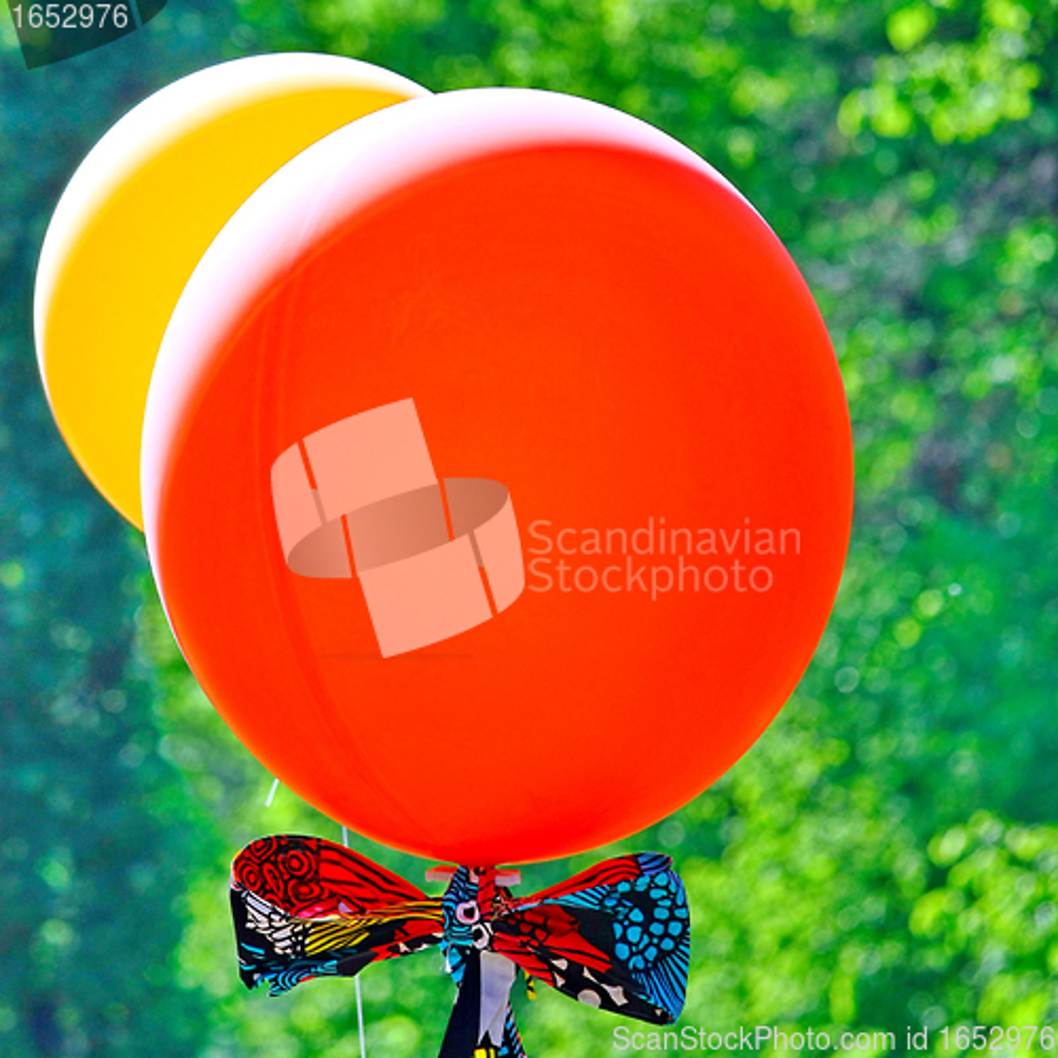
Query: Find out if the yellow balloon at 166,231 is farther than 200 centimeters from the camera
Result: Yes
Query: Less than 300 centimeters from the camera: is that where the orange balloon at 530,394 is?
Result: Yes
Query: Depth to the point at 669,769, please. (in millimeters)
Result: 2099 millimeters
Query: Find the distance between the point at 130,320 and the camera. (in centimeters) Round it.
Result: 250 centimeters
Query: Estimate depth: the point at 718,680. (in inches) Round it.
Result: 81 inches
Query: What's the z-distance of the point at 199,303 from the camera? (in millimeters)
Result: 2032 millimeters
